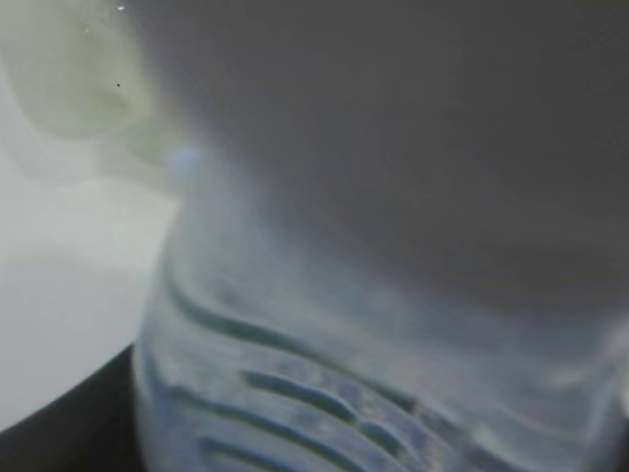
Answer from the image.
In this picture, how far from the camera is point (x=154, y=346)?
It's roughly 10.1 centimetres from the lens.
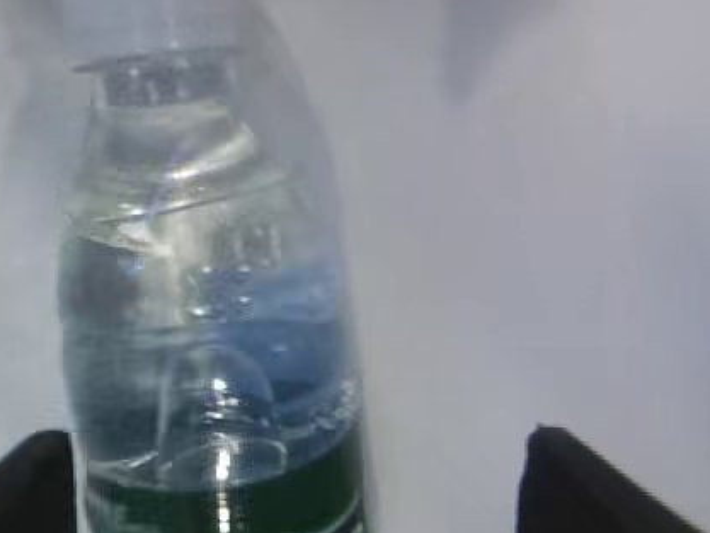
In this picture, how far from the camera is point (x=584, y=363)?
It's roughly 22.2 centimetres from the lens.
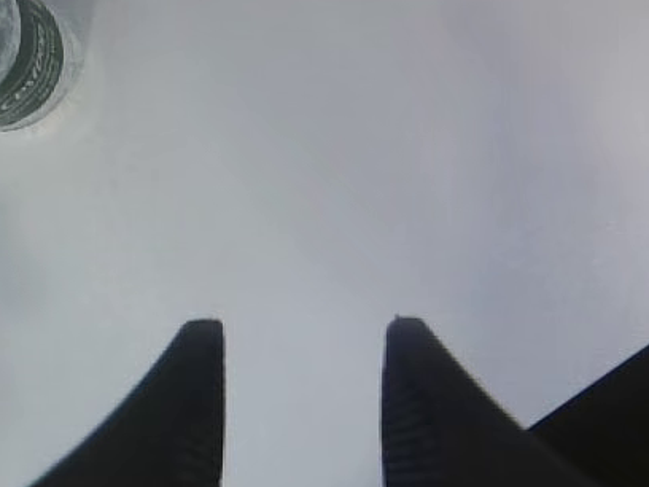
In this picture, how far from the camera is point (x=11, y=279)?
It's roughly 34.9 centimetres from the lens.
